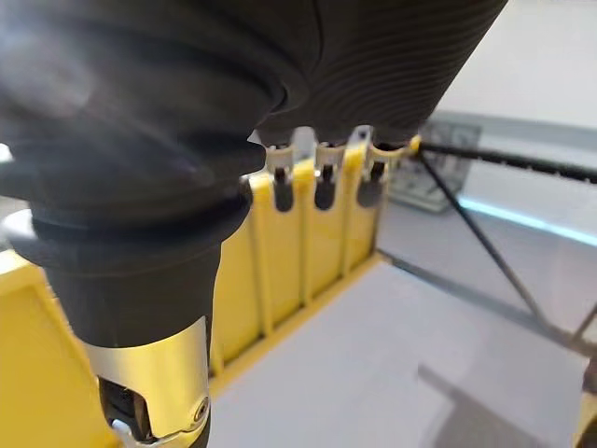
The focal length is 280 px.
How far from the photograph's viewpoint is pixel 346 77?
0.234 feet

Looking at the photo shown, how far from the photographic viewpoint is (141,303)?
6.2cm

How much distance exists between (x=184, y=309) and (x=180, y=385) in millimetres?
24

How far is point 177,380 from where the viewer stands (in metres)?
0.075

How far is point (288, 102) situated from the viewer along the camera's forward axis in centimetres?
7.0

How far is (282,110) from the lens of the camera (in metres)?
0.073

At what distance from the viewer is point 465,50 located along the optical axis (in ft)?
0.220

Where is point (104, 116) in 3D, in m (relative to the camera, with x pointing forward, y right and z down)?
(0.045, -0.030, -0.019)

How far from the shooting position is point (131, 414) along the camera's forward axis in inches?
2.85

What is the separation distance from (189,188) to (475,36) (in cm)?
7.2

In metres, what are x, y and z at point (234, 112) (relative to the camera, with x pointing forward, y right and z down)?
(0.055, -0.011, -0.024)

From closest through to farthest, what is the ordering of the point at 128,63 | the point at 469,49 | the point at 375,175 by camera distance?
1. the point at 128,63
2. the point at 469,49
3. the point at 375,175

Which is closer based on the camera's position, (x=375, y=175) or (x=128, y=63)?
(x=128, y=63)

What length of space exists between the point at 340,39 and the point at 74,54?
1.90 inches

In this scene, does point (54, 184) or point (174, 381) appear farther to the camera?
point (174, 381)

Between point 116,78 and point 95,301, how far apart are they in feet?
0.141

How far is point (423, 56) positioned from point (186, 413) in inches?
4.37

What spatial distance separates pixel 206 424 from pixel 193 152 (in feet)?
0.306

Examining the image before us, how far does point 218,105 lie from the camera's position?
52 mm

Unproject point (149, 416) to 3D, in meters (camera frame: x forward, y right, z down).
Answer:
(0.073, -0.037, 0.047)

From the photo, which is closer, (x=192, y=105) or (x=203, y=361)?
(x=192, y=105)

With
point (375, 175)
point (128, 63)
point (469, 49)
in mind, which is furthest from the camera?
point (375, 175)

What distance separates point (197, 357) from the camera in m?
0.080
